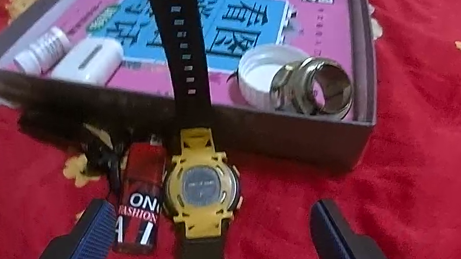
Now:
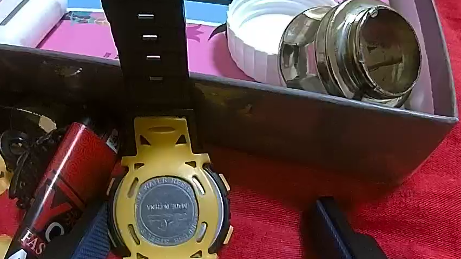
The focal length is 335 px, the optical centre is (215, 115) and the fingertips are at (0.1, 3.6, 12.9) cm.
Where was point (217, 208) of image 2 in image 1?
[231, 185]
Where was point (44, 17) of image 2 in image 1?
[109, 64]
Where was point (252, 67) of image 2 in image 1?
[254, 100]
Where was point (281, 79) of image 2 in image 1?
[271, 106]
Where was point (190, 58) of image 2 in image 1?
[212, 93]
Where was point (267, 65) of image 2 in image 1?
[263, 99]
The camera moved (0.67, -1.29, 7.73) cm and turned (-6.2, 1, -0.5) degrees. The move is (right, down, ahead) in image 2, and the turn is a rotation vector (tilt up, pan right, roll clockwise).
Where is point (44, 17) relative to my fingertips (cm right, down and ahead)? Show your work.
Same point in image 1: (109, 64)
Lens distortion: too large to triangulate
Depth by eye ≈ 14.9 cm
Right of the camera ≈ -8.7 cm
Down from the camera ≈ -5.0 cm
From the fingertips = (right, down, depth) − fingertips = (-8.7, -5.0, 14.9) − (0.1, 3.6, 12.9) = (-8.8, -8.6, 2.0) cm
Is that point where the fingertips would close? no
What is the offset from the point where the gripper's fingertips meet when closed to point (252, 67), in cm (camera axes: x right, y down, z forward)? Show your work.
Same point in image 1: (254, 100)
Lens distortion: small
Corrected for the turn = (254, 100) rotated by (6.2, -1, 0.5) degrees = (249, 64)
Disparity in x = 249 − 252 = -3 px, too small to triangulate
Depth by eye ≈ 12.4 cm
Right of the camera = (x − centre x) × depth ÷ focal length = (252 − 215) × 12.4 ÷ 335 = 1.4 cm
Down from the camera = (y − centre y) × depth ÷ focal length = (67 − 115) × 12.4 ÷ 335 = -1.8 cm
From the fingertips = (right, down, depth) − fingertips = (1.4, -1.8, 12.4) − (0.1, 3.6, 12.9) = (1.3, -5.4, -0.5) cm
Is that point where the fingertips would close? no
